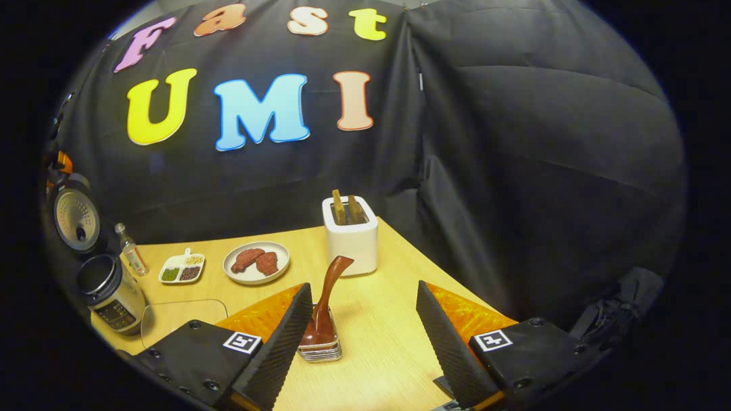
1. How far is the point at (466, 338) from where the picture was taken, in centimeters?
I'd say 7.3 cm.
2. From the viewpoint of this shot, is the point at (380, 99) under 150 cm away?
Yes
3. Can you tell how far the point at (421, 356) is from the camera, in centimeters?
That's 28.7 cm.
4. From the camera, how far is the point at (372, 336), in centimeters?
About 34.2 cm from the camera.
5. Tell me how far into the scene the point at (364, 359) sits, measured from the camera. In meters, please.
It's about 0.287 m away.
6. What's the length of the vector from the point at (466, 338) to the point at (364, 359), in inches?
Best guess: 12.7 in.
